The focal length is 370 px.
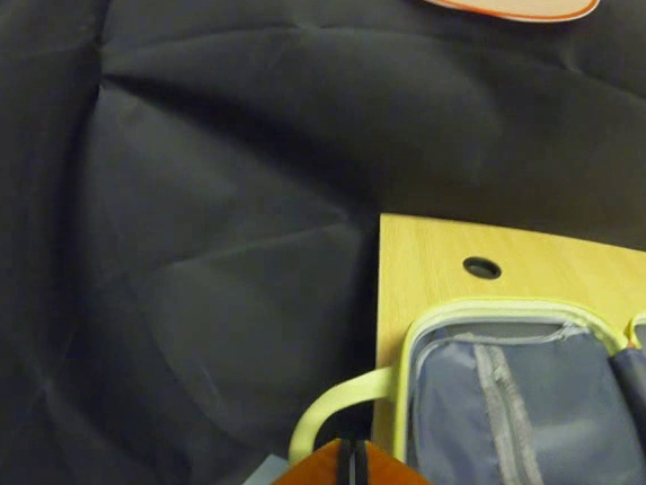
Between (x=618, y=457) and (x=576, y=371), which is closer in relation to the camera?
(x=618, y=457)

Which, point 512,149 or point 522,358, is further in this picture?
point 512,149

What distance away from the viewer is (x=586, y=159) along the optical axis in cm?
39.0

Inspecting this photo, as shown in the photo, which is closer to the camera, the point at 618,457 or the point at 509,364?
the point at 618,457

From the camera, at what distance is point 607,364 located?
0.175 meters

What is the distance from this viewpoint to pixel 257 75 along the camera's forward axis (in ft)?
1.327

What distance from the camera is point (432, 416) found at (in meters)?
0.154

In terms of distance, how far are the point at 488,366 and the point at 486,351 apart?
0.044 feet

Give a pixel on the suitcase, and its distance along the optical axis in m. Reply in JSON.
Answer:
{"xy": [536, 431], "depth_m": 0.140}

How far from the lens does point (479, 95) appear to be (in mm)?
379

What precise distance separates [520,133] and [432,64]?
14.7 centimetres

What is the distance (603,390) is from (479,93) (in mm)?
382

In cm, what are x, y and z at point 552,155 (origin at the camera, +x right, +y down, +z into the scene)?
(29.7, -14.7, 40.0)

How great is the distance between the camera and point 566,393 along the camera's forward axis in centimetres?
16.1

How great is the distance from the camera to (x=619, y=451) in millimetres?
114

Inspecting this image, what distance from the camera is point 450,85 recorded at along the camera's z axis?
14.92 inches

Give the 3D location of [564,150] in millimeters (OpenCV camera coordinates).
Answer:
(312, -157, 392)

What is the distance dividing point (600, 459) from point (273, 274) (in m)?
0.477
